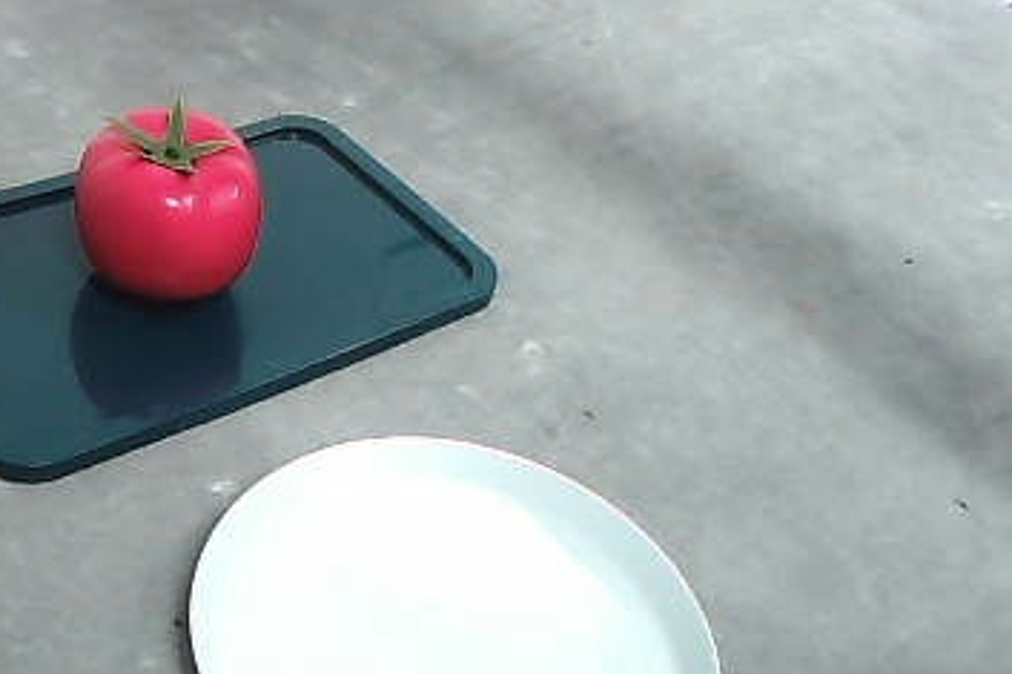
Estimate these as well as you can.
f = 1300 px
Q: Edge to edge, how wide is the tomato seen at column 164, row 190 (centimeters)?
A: 7.5
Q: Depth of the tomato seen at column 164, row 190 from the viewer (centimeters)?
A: 52.3
